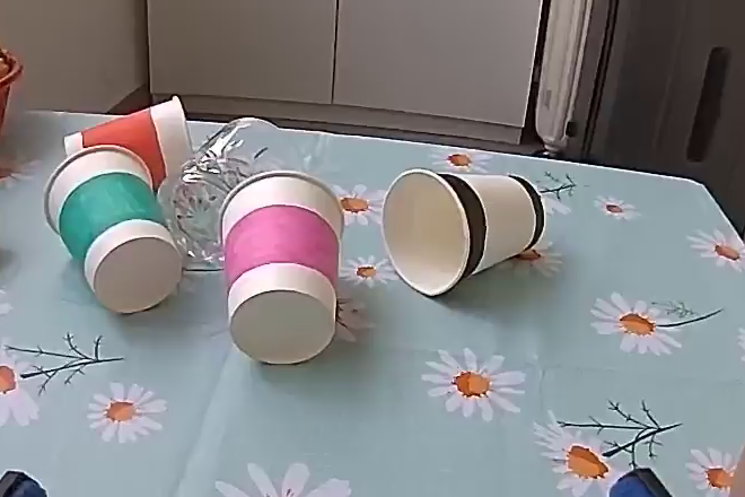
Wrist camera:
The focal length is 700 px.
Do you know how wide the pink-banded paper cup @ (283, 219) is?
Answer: ~59 millimeters
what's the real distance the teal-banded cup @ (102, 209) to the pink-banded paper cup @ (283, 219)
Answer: ~106 millimeters
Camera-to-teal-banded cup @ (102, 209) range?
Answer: ~382 millimeters
